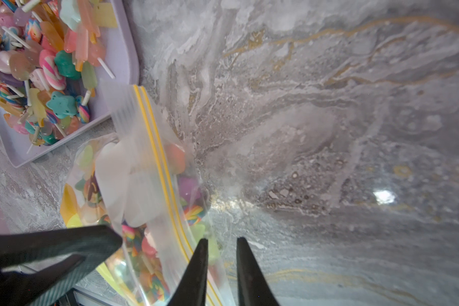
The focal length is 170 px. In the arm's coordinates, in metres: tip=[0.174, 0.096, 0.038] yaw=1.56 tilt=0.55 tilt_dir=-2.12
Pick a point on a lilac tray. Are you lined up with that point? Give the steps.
Lilac tray: at (122, 60)
Going straight down, the gripper lands at: (241, 218)
Offset right in the picture ≈ -0.106 m
Offset up in the picture ≈ 0.110 m
Picture right, in the arm's axes = (cos(yaw), sin(yaw)) = (cos(1.56), sin(1.56)) = (0.011, 1.000)
Picture up, in the arm's axes = (-sin(yaw), cos(yaw)) = (-1.000, 0.011)
Move = offset right * picture right + offset up * picture up = -0.106 * (0.011, 1.000) + 0.110 * (-1.000, 0.011) = (-0.111, -0.105) m
New position = tip + move = (0.174, 0.096) + (-0.111, -0.105) = (0.063, -0.009) m
Length of the move = sqrt((-0.111)^2 + (-0.105)^2) = 0.153 m
Lined up (within 0.02 m)? 0.153 >= 0.02, so no
